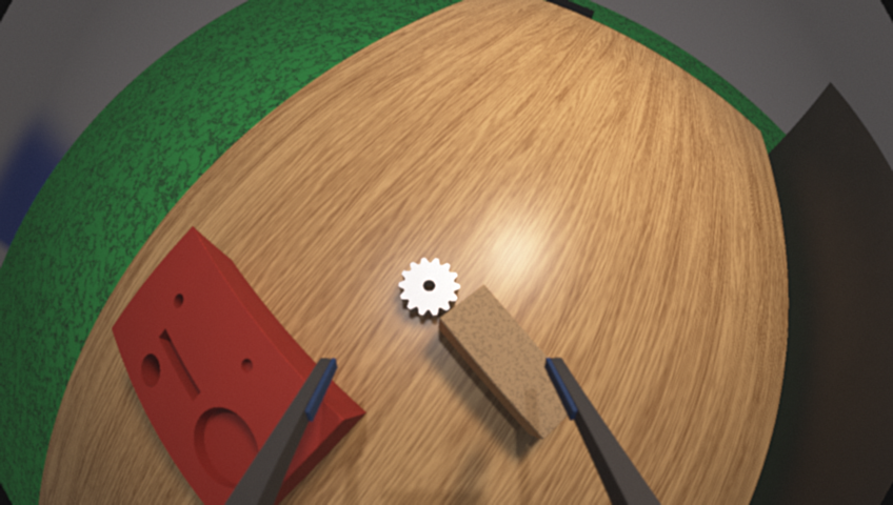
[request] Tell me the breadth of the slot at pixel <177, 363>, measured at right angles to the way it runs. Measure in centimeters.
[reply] 1
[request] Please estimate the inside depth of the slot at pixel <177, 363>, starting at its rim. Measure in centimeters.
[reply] 1
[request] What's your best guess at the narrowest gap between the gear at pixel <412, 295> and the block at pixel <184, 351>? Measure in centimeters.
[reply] 8
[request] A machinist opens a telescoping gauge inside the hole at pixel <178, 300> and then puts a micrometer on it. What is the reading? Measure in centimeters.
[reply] 1
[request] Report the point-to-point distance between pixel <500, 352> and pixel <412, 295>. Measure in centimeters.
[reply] 8
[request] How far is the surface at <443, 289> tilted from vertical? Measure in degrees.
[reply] 90
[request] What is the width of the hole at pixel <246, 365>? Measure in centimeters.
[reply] 1
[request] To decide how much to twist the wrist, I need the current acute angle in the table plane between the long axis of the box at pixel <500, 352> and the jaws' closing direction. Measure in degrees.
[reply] 52
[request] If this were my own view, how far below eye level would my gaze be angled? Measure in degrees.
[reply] 64
